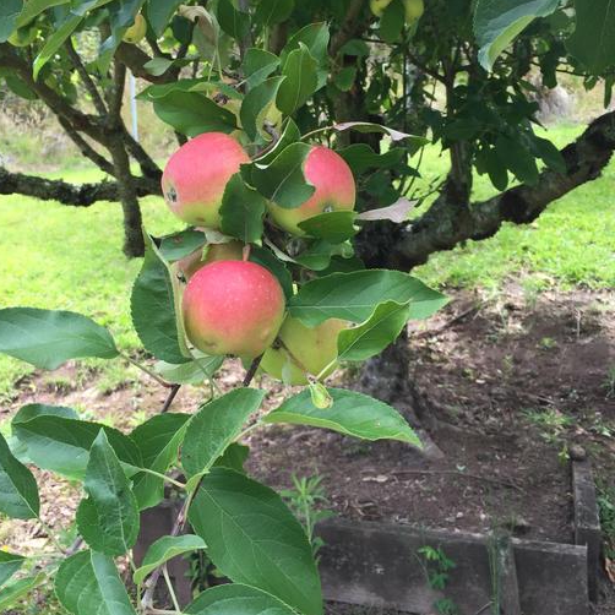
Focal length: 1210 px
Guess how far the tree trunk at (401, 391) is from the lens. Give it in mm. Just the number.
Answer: 2359
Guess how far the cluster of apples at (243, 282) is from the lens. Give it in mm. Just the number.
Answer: 780
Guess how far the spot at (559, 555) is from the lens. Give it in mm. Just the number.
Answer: 1805
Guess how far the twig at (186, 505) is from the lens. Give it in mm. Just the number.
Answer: 720
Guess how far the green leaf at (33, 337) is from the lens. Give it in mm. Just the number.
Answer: 795
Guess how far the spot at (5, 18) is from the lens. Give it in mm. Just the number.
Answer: 940
